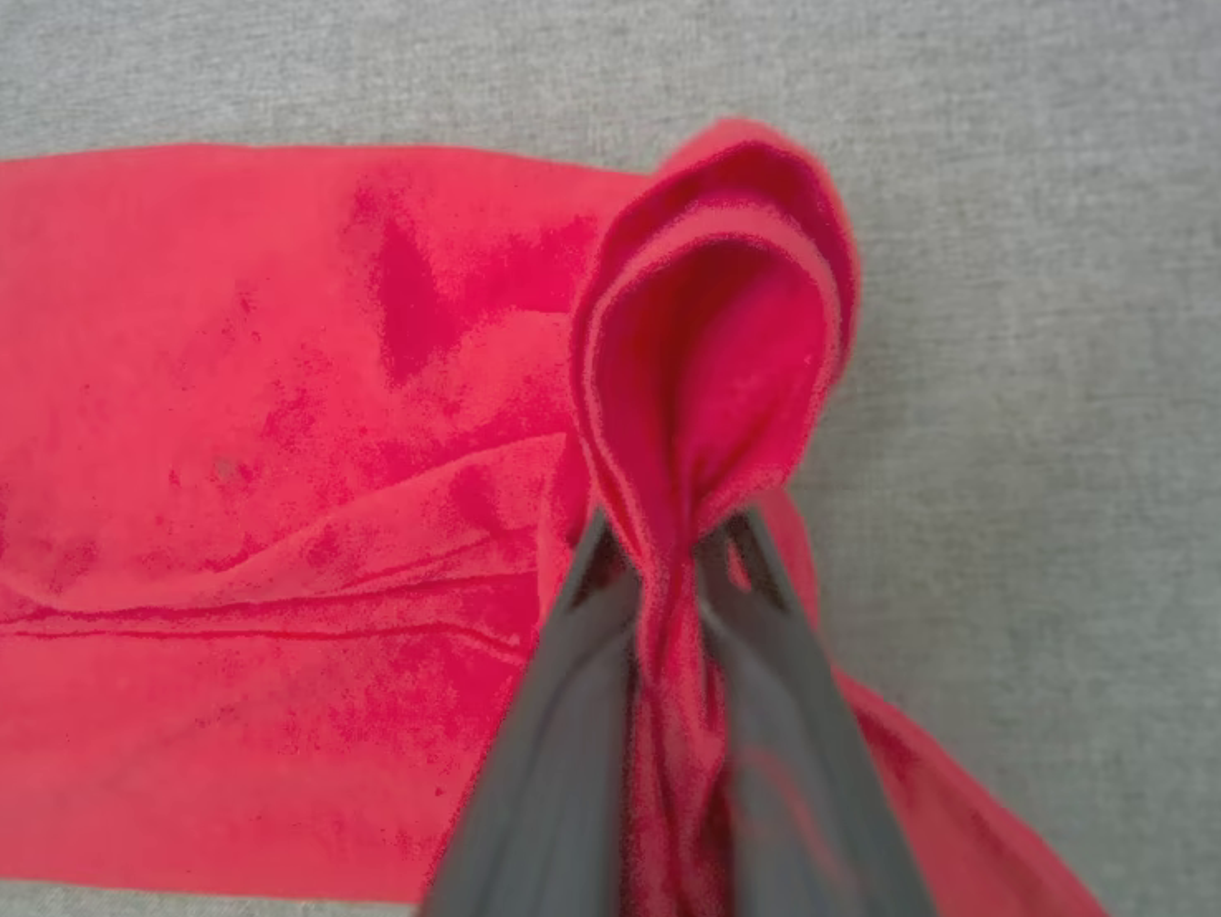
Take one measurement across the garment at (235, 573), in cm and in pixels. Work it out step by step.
True span ~ 15.1 cm
Opposite edges: (235, 148), (235, 891)
Apparent span = 891 - 148 = 743 px
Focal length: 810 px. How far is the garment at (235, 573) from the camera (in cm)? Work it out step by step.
Depth = focal length * true span / apparent span = 810 * 15.1 / 743 = 16.5 cm
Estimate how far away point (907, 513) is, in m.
0.139
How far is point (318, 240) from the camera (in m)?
0.154
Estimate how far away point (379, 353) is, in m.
0.152
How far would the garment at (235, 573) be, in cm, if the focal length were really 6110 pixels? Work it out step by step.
Depth = focal length * true span / apparent span = 6110 * 15.1 / 743 = 124.2 cm
